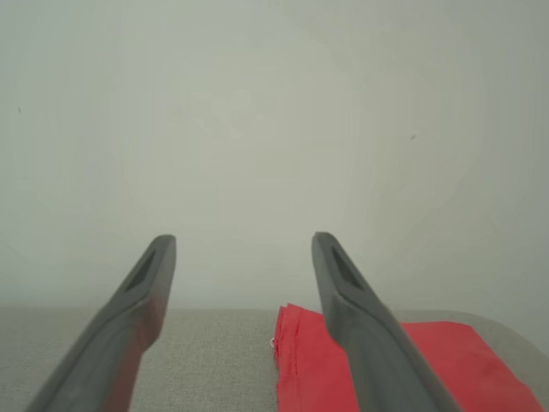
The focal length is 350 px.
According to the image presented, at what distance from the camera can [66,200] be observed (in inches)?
20.68

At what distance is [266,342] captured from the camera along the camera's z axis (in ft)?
1.15

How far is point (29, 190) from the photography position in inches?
20.51

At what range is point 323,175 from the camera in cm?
52.1

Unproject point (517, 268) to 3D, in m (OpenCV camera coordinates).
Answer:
(0.394, 0.101, 0.554)

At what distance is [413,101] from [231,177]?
0.920 feet

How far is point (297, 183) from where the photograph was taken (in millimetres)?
524

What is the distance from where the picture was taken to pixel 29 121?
0.50 m

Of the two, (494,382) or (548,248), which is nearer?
(494,382)

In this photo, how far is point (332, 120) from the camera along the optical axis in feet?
1.65

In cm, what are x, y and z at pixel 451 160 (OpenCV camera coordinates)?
(25.9, -6.6, 51.7)

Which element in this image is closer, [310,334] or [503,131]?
[310,334]

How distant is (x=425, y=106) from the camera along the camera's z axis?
500 mm

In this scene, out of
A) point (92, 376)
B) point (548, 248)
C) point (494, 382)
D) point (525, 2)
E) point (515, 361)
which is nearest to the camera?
point (92, 376)

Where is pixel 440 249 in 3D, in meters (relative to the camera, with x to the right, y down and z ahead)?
(0.264, 0.069, 0.547)

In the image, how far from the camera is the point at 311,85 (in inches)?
19.46

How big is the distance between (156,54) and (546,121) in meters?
0.56

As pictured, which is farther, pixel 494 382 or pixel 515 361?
pixel 515 361

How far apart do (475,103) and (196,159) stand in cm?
40.5

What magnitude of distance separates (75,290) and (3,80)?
0.34 meters

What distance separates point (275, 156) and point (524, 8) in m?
0.38

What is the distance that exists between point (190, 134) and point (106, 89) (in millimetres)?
135

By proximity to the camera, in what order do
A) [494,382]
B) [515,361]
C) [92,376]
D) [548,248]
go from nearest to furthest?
[92,376]
[494,382]
[515,361]
[548,248]
